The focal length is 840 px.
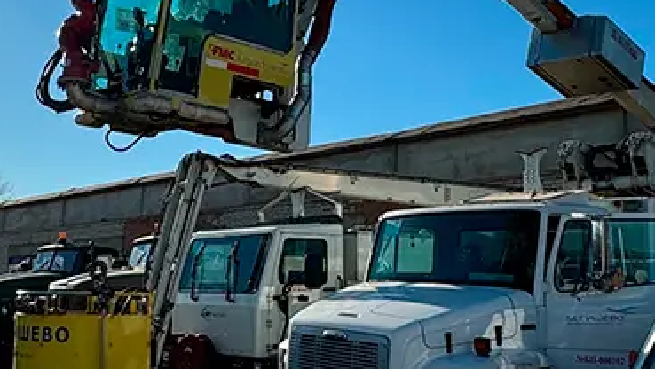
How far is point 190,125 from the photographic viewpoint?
9015 mm

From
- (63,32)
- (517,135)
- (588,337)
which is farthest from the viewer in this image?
(517,135)

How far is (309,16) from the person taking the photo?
9.88 m

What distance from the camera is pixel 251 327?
9.34 m

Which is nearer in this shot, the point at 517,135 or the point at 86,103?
the point at 86,103

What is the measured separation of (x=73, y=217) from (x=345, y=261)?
774 inches

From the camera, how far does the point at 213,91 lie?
29.0 feet

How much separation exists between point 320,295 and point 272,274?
0.71 metres

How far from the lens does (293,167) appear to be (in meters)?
10.0

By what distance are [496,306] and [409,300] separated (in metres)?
0.66

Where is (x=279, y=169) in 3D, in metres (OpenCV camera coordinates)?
(-0.57, -0.17, 9.76)

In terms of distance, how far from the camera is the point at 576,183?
9.79 m

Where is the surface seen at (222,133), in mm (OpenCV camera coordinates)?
(-1174, -563, 9325)

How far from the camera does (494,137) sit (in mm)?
17003

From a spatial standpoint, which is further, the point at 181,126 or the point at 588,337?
the point at 181,126

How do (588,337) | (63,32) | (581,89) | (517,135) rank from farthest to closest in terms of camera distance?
(517,135)
(581,89)
(63,32)
(588,337)

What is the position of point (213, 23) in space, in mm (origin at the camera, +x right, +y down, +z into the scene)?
(-1217, -1705, 8958)

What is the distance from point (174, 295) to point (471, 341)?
4029 mm

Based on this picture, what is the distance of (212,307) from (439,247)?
11.6 feet

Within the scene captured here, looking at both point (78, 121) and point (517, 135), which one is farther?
point (517, 135)

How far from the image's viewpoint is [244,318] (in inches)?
372

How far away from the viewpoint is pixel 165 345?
31.3ft

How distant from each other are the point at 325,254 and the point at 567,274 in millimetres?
3811
